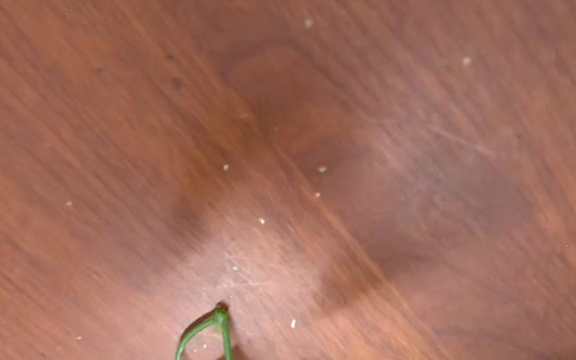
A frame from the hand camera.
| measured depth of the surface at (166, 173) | 104 mm |
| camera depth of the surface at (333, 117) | 100 mm |
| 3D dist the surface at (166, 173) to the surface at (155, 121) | 13 mm |
